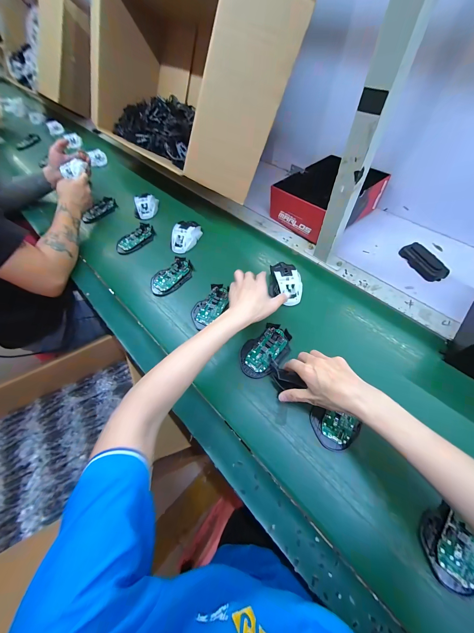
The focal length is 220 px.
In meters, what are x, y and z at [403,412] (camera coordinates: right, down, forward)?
(0.193, 0.111, 0.257)

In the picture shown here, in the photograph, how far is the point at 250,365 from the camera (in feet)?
1.36

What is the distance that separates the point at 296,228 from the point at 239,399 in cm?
46.0

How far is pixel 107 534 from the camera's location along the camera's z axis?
0.17m

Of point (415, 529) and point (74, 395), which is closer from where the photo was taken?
point (415, 529)

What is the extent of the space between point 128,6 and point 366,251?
112.9 cm

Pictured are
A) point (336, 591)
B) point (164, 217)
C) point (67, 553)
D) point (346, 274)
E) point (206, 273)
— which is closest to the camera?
point (67, 553)

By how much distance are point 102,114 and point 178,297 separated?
2.441ft

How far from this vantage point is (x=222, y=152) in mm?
526

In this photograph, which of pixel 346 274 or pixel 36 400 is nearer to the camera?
pixel 346 274

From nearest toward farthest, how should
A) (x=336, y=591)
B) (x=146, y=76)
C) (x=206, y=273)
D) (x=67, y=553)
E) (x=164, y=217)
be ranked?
1. (x=67, y=553)
2. (x=336, y=591)
3. (x=206, y=273)
4. (x=164, y=217)
5. (x=146, y=76)

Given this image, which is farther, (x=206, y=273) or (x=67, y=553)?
(x=206, y=273)

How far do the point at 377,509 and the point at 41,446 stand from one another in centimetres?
84.6

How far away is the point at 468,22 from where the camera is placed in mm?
374

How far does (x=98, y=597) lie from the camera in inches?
5.79

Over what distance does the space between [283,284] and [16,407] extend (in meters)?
0.89

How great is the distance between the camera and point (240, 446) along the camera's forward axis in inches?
14.29

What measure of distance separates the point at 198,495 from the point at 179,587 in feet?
2.90

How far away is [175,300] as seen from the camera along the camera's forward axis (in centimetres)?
51.4

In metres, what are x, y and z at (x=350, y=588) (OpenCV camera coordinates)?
(0.141, 0.335, 0.273)

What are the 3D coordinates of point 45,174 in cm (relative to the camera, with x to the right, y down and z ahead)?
(-59.6, -44.1, 68.7)

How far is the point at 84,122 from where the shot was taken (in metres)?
1.21

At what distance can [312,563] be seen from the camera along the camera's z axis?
0.28 meters
